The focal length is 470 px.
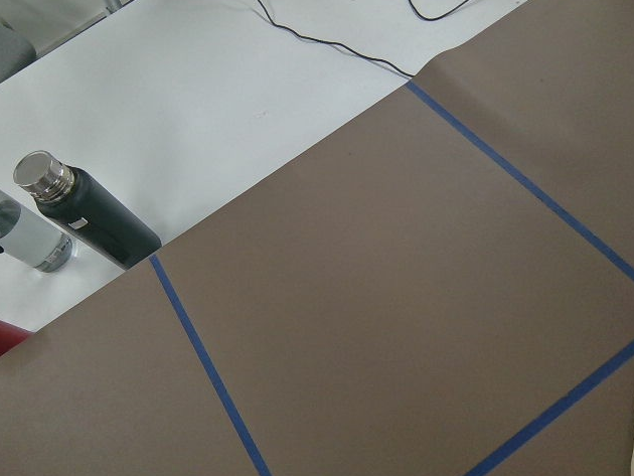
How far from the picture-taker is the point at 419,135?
0.582 metres

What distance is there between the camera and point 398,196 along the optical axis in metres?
0.549

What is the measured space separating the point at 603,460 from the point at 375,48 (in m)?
0.677

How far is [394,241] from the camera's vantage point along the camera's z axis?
52.5cm

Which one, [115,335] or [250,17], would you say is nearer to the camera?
[115,335]

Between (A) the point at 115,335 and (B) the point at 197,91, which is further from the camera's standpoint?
(B) the point at 197,91

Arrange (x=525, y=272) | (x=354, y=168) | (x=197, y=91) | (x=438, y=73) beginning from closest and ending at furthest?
1. (x=525, y=272)
2. (x=354, y=168)
3. (x=438, y=73)
4. (x=197, y=91)

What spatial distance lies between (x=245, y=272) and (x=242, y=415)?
6.22 inches

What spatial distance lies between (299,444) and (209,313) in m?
0.175

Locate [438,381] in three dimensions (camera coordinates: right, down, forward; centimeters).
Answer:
(11.7, 13.8, 44.9)

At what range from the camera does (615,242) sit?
47.4 cm

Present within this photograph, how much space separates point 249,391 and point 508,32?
0.563 m

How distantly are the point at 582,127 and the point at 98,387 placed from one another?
2.050 ft

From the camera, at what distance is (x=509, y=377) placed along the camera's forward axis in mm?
437

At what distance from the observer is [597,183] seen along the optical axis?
50.6cm

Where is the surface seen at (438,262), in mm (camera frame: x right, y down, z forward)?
(130, 26, 503)

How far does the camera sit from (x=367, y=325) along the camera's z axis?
488mm

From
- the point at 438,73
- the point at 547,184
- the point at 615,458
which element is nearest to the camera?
the point at 615,458

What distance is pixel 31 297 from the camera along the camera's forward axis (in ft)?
2.384

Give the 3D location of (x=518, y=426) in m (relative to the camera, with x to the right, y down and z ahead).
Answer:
(0.181, 0.169, 0.418)

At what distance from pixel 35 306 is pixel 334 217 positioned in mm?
498

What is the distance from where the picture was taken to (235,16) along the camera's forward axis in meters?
0.924

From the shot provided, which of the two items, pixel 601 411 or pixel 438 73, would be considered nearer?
pixel 601 411
